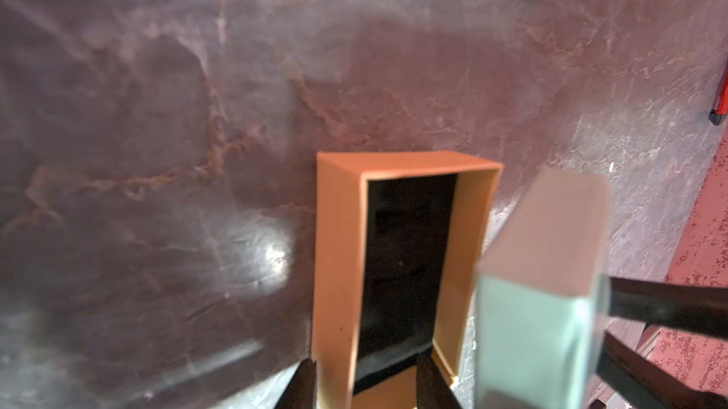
Question: What translation, sideways and vertical only, points the jaws at the orange box @ (341, 273), in cm? Just the number. Positive means right and down.
Answer: -0.7, -3.6

